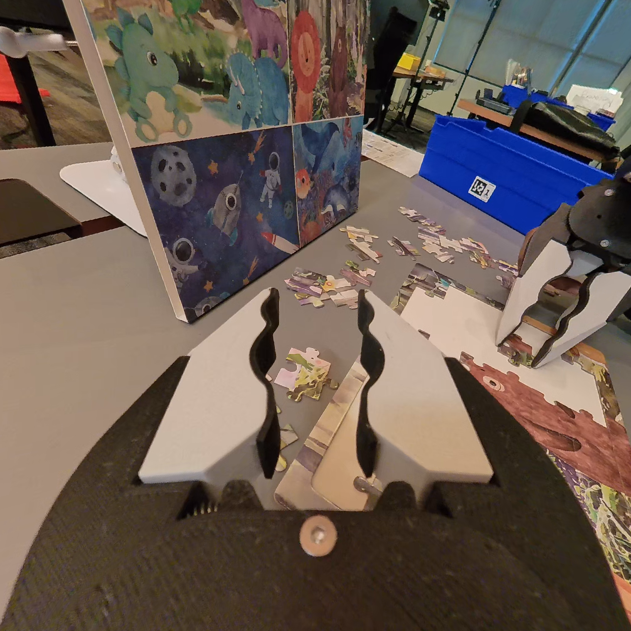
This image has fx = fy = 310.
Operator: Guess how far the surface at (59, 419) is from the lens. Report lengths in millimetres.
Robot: Around 162 mm.
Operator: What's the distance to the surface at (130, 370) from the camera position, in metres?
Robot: Maybe 0.190 m.
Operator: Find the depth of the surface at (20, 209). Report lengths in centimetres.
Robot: Looks like 27.6 cm.
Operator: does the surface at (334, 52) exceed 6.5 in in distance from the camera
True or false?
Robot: true
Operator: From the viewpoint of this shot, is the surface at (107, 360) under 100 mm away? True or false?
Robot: false
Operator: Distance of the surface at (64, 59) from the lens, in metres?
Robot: That's 3.066 m.
